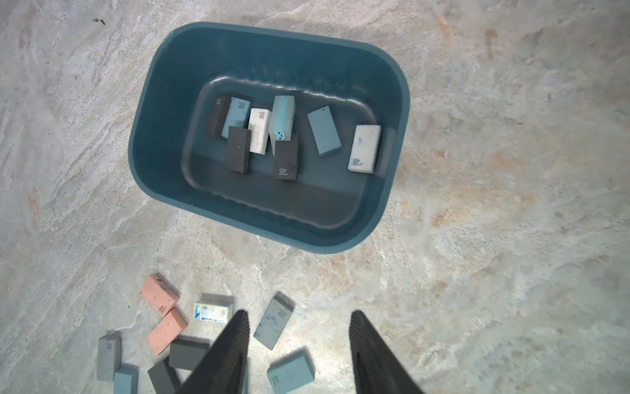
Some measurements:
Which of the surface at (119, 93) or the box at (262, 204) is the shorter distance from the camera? the box at (262, 204)
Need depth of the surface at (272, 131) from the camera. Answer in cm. about 22.1 centimeters
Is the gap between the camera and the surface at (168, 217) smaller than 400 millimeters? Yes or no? yes
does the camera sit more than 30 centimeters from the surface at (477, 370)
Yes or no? no
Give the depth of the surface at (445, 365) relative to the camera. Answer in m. about 0.208 meters
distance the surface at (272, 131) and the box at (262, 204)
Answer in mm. about 76 millimeters
